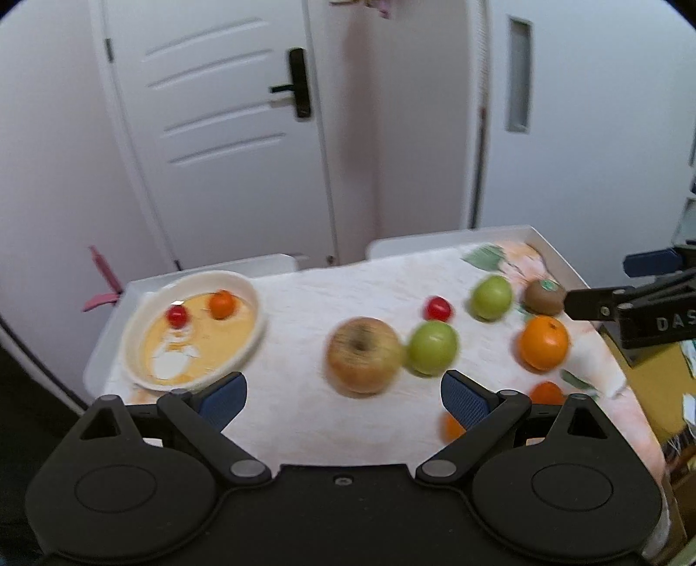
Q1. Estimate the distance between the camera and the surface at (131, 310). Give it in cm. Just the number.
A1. 41.3

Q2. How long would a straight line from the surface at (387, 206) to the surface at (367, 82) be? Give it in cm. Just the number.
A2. 47.8

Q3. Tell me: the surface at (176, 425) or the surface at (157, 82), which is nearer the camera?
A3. surface at (176, 425)

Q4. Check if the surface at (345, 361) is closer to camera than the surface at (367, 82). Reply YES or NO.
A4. YES.

